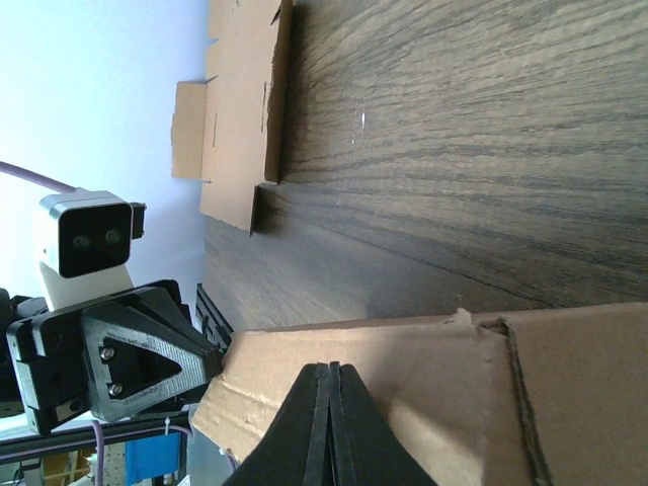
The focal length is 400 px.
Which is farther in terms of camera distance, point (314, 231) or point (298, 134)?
point (298, 134)

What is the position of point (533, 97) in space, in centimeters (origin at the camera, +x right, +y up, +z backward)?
(8.8, 6.0, -16.3)

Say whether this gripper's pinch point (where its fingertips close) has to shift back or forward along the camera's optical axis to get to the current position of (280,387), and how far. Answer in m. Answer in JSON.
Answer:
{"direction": "forward", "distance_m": 0.057}

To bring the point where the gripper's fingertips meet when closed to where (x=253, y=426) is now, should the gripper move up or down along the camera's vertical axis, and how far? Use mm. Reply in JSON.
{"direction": "down", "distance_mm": 39}

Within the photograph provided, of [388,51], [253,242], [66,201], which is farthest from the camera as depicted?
[253,242]

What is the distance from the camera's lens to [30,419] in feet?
0.704

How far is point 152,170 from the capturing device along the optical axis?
2.410 ft

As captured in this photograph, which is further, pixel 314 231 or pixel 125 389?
pixel 314 231

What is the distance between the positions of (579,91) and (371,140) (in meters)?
0.137

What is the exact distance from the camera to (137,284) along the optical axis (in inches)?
29.90

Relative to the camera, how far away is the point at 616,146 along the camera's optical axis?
0.135 meters

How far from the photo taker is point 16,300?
305mm

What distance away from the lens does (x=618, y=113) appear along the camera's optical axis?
135 mm

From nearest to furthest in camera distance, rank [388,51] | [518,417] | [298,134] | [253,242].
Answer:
[518,417] < [388,51] < [298,134] < [253,242]

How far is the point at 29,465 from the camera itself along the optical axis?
0.808 m

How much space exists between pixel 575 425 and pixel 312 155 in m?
0.293

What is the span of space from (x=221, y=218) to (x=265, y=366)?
47.1 centimetres

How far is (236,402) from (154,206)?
2.129 feet

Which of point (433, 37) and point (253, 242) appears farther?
point (253, 242)

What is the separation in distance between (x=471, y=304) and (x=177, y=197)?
26.93 inches

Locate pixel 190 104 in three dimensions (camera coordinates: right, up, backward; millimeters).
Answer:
(-245, 258, -733)

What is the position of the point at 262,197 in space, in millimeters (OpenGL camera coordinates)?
(-69, 52, -462)

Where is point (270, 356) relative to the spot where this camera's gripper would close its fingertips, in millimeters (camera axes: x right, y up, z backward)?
(-23, -14, -73)

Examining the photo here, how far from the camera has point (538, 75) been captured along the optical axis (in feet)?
0.528

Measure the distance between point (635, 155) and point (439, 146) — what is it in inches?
3.65

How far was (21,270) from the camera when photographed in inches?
26.21

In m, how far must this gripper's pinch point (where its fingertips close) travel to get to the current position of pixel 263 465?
0.044
